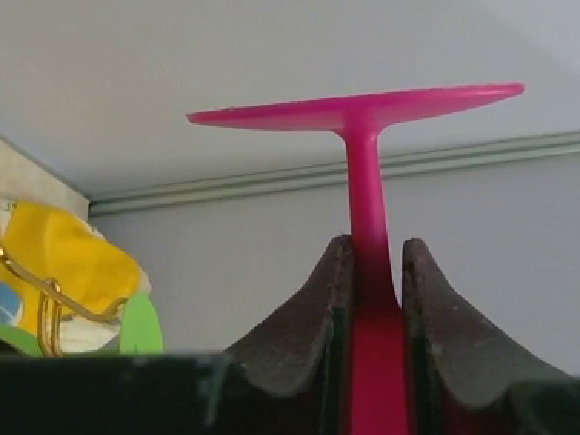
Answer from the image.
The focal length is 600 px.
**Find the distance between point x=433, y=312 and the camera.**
In camera coordinates, point x=433, y=312 has a depth of 9.4 centimeters.

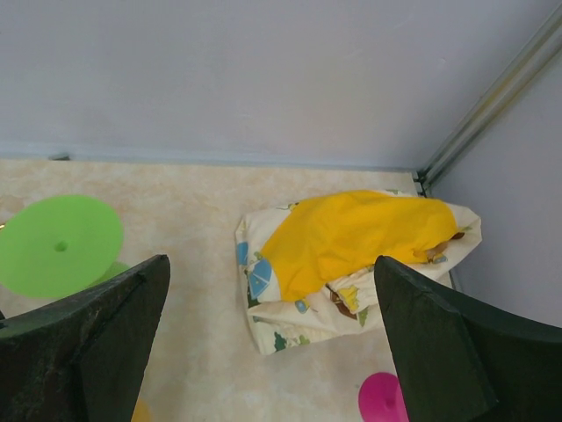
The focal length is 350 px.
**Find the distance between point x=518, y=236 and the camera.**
In camera coordinates, point x=518, y=236 has a depth of 47.6 centimeters.

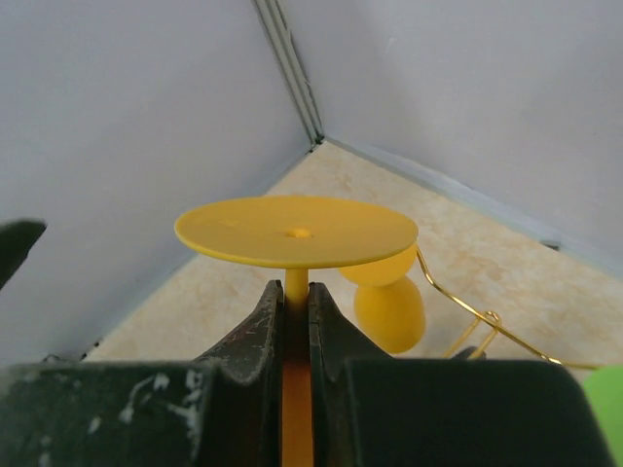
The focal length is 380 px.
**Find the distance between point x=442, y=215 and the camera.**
In camera coordinates, point x=442, y=215 has a depth of 65.4 centimeters.

